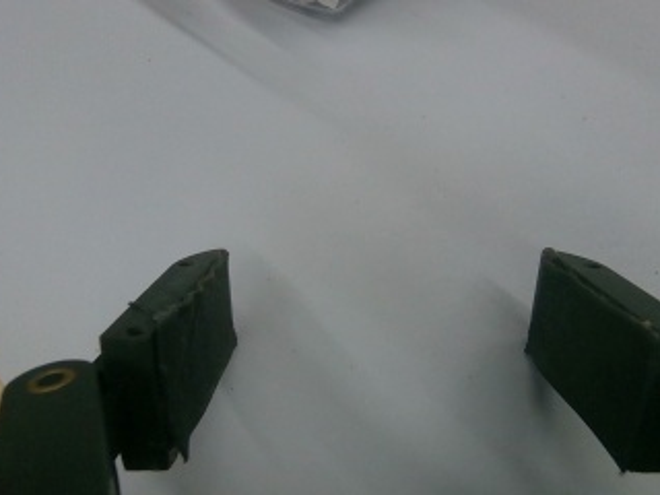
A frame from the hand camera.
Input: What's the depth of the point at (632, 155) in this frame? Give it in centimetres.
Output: Approx. 12.8 centimetres
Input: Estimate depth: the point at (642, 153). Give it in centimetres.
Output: Approx. 12.9 centimetres
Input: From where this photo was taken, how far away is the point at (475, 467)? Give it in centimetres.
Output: Approx. 9.4 centimetres
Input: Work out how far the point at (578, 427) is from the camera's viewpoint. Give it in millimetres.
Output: Approx. 96 millimetres
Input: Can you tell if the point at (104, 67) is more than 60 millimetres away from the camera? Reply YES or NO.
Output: YES
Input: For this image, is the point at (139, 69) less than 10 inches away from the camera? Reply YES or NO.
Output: YES
